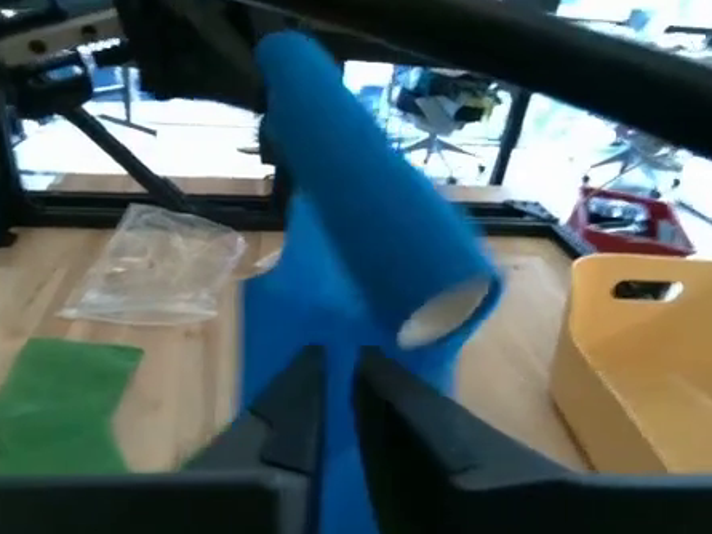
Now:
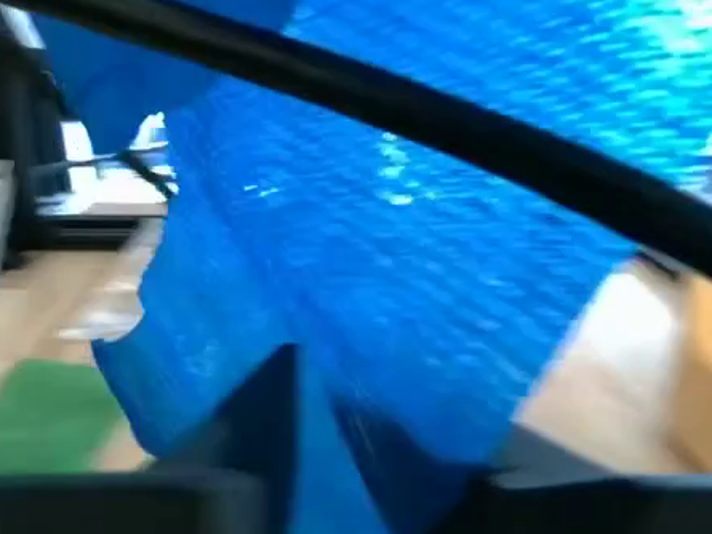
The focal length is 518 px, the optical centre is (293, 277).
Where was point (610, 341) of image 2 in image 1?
[515, 318]
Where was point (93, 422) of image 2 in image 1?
[105, 393]
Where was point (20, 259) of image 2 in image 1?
[7, 236]
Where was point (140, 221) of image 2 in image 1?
[124, 201]
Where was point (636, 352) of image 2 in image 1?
[537, 328]
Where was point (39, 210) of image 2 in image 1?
[21, 188]
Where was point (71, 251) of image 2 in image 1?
[53, 228]
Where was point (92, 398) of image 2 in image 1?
[100, 372]
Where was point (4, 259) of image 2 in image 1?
out of view
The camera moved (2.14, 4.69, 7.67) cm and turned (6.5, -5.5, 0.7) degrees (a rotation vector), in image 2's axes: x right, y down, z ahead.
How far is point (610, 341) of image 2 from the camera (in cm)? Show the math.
Same point in image 1: (515, 318)
Lens distortion: small
Corrected for the turn = (515, 318) rotated by (-6.5, 5.5, -0.7) degrees = (582, 378)
Disparity in y = 378 - 341 = 37 px
Pixels from centre = 378 - 277 = 101 px
Depth = (focal length * move down - pixels from centre * move ahead) / disparity = (518 * 4.69 - 101 * 7.67) / 37 = (2429.42 - 774.67) / 37 = 1654.75 / 37 = 44.7 cm
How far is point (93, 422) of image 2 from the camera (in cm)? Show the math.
Same point in image 1: (105, 393)
Lens distortion: small
Corrected for the turn = (105, 393) rotated by (-6.5, 5.5, -0.7) degrees = (156, 454)
Disparity in x = 156 - 93 = 63 px
Pixels from centre = 156 - 293 = -137 px
Depth = (focal length * move right - pixels from centre * move ahead) / disparity = (518 * 2.14 - (-137) * 7.67) / 63 = (1108.52 - (-1050.79)) / 63 = 2159.31 / 63 = 34.3 cm
